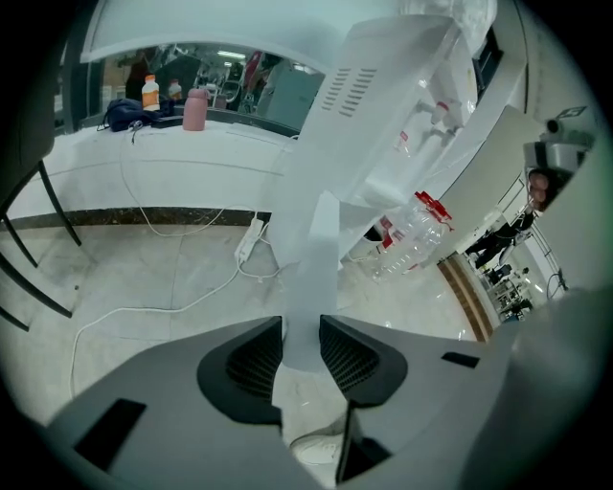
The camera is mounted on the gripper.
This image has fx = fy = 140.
Kindly provide the distance between the point at (263, 305) and the point at (397, 288).
(A) 42.6 centimetres
(B) 83.5 centimetres
(C) 11.1 centimetres
(D) 21.8 centimetres

B

Report the depth value at the point at (177, 204).
(A) 9.0 centimetres
(B) 19.4 centimetres
(C) 90.3 centimetres
(D) 41.8 centimetres

D

Depth estimate for the point at (185, 268), please.
(A) 25.2 centimetres
(B) 40.5 centimetres

B

Camera distance of the point at (375, 163)?
(A) 11.1 centimetres
(B) 22.0 centimetres

B

Find the depth of the point at (249, 259).
(A) 31.7 centimetres
(B) 53.4 centimetres

B

